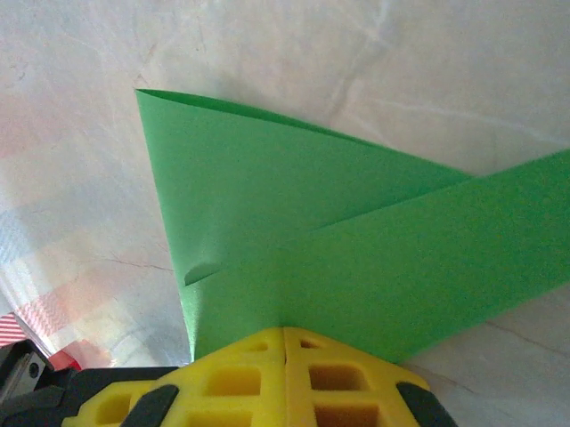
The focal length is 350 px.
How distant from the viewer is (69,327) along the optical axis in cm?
30.5

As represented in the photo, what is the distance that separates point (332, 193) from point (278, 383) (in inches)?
1.41

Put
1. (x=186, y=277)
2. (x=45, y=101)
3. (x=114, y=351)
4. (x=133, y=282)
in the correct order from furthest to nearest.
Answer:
(x=114, y=351) > (x=133, y=282) > (x=45, y=101) > (x=186, y=277)

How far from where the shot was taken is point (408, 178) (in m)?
0.053

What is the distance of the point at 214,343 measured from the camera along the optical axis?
0.113 m

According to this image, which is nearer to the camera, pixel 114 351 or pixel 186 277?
pixel 186 277

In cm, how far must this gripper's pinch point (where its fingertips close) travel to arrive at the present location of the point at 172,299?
5.8

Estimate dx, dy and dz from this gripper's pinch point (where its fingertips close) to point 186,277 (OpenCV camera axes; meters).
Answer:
(-0.030, -0.016, 0.013)

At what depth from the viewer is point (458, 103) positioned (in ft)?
0.148

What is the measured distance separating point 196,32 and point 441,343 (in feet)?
0.245

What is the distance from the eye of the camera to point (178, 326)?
0.140 meters

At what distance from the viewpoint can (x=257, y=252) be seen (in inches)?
3.22

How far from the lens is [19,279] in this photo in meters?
0.381

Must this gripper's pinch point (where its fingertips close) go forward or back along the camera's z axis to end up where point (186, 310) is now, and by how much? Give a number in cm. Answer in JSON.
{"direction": "forward", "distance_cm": 2.2}

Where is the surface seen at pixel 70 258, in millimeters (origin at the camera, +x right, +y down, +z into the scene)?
(-122, 25, 202)

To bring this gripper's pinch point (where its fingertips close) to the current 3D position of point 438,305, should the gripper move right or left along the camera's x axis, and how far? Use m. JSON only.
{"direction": "right", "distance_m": 0.025}

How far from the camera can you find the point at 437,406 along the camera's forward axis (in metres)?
0.056

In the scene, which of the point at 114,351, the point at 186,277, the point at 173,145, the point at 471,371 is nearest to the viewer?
the point at 471,371

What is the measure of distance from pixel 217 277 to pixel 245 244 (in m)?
0.019

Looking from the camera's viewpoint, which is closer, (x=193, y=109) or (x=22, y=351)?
(x=193, y=109)

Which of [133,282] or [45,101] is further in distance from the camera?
[133,282]

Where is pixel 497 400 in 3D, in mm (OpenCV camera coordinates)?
(38, 33, 61)

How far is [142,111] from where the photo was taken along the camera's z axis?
8.4 centimetres

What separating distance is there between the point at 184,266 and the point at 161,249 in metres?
0.020

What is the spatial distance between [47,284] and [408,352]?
30.7 centimetres

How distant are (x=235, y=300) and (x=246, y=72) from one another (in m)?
0.059

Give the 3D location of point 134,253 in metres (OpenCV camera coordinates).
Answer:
(-0.057, 0.015, 0.136)
